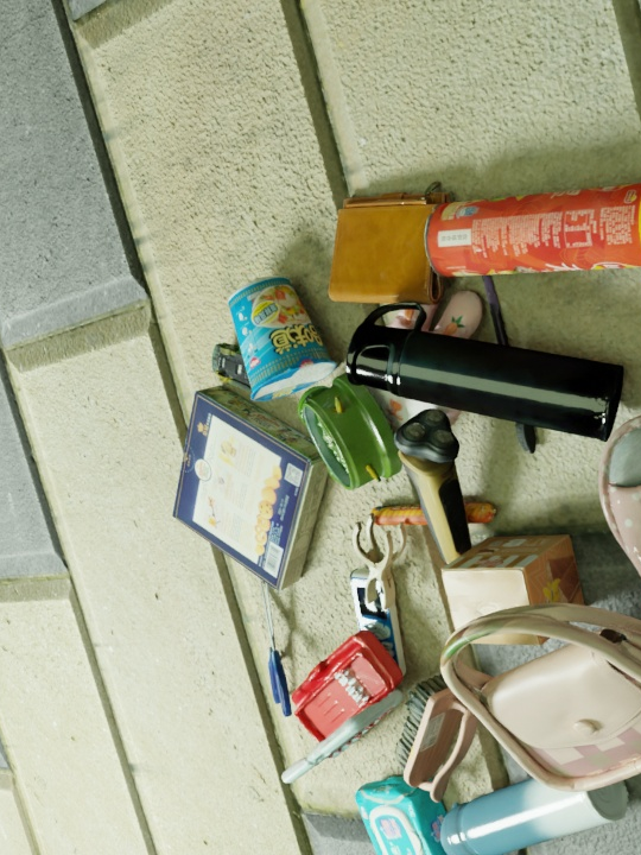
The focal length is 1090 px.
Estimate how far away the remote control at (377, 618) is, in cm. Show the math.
Opposite edges: (353, 570), (404, 669)
Real size across the view ≈ 12.3 cm
Size in pixels = √((404 - 353)² + (669 - 570)²) = 111 px
Distance from the camera = focal length × real size / size in pixels = 1090 × 12.3 / 111 = 120.8 cm
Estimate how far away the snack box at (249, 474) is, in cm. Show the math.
Opposite edges: (198, 391), (289, 585)
Real size across the view ≈ 24.9 cm
Size in pixels = √((289 - 198)² + (585 - 391)²) = 214 px
Distance from the camera = focal length × real size / size in pixels = 1090 × 24.9 / 214 = 126.8 cm
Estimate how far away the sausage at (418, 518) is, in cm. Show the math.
Opposite edges: (370, 514), (497, 511)
Real size across the view ≈ 13.1 cm
Size in pixels = √((497 - 370)² + (514 - 511)²) = 127 px
Distance from the camera = focal length × real size / size in pixels = 1090 × 13.1 / 127 = 112.4 cm
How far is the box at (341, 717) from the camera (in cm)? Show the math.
Opposite edges: (281, 778), (403, 673)
Real size across the view ≈ 18.0 cm
Size in pixels = √((403 - 281)² + (778 - 673)²) = 161 px
Distance from the camera = focal length × real size / size in pixels = 1090 × 18.0 / 161 = 121.9 cm
